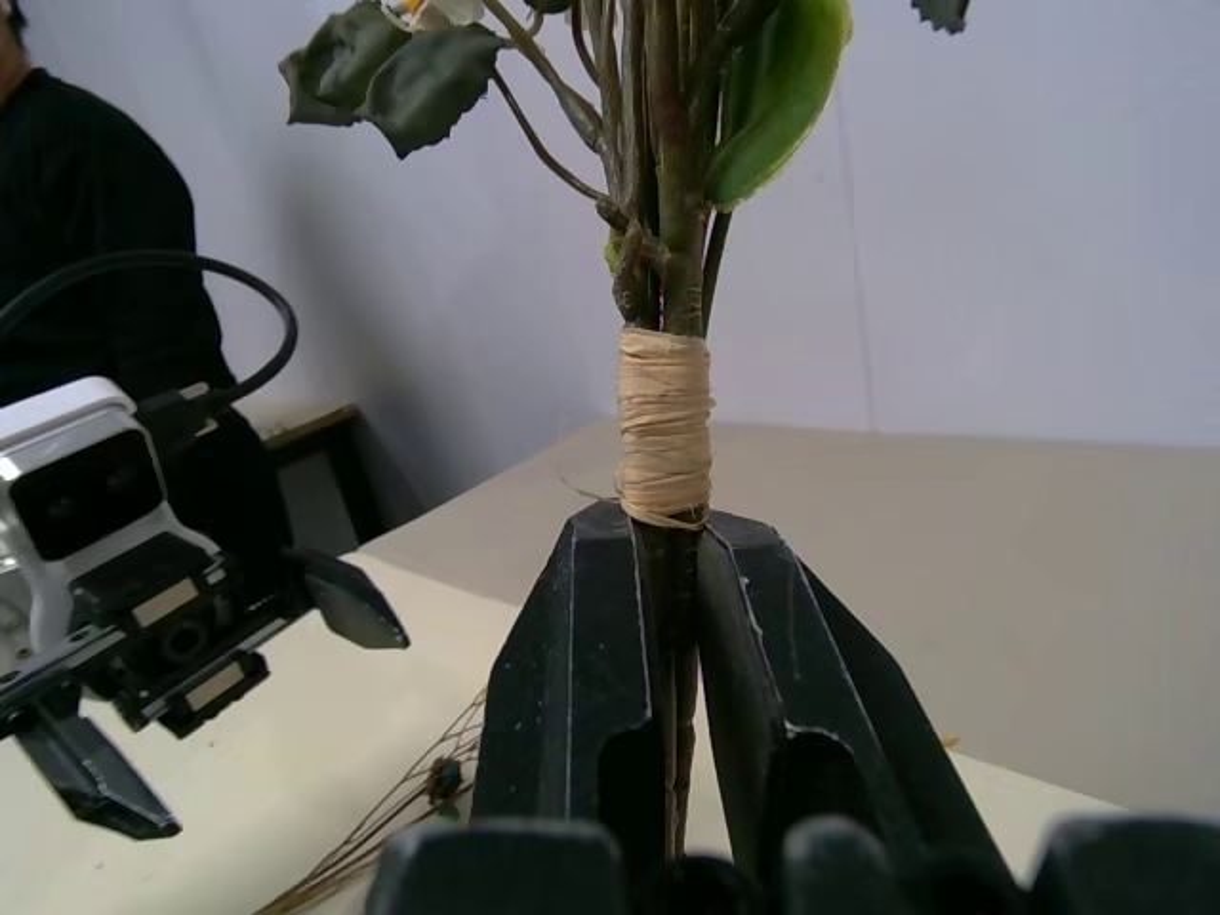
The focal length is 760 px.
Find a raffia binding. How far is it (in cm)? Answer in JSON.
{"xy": [662, 424], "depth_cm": 9.0}
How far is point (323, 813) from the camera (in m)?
0.422
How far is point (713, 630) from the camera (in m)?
0.080
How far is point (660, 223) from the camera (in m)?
0.092
